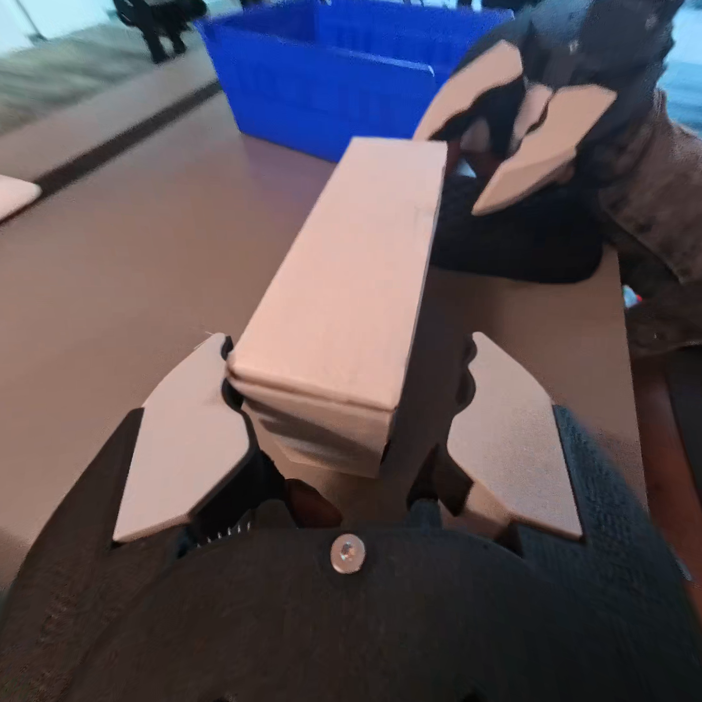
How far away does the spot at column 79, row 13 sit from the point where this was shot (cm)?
334.0 cm
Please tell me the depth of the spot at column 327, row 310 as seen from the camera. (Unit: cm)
9.9 cm
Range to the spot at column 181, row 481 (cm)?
6.5 cm
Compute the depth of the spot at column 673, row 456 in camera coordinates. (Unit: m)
0.175 m
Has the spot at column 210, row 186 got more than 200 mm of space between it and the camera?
Yes
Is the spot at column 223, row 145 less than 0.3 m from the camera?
No
